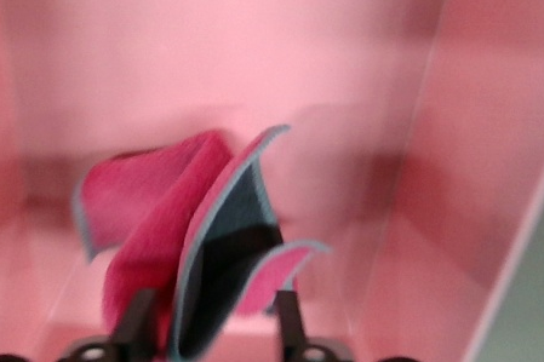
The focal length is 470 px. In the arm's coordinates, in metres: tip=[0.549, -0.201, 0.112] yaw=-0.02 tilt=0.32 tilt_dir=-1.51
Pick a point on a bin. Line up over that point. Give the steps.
Bin: pixel (70, 11)
Going straight down, the gripper lands at: (220, 264)
Gap right in the image: about -0.071 m
Gap up in the image: about 0.088 m
Image right, in the arm's axes = (cos(yaw), sin(yaw)) = (cos(-0.02), sin(-0.02)) = (1.000, -0.020)
Image up, in the arm's axes = (-sin(yaw), cos(yaw)) = (0.020, 1.000)
Move = gap right * image right + gap up * image up = -0.071 * (1.000, -0.020) + 0.088 * (0.020, 1.000) = (-0.069, 0.089) m
Target = tip + move = (0.549, -0.201) + (-0.069, 0.089) = (0.480, -0.112) m
Distance to move = sqrt((-0.069)^2 + 0.089^2) = 0.113 m
Lined up already (within 0.02 m)? 0.113 >= 0.02, so no
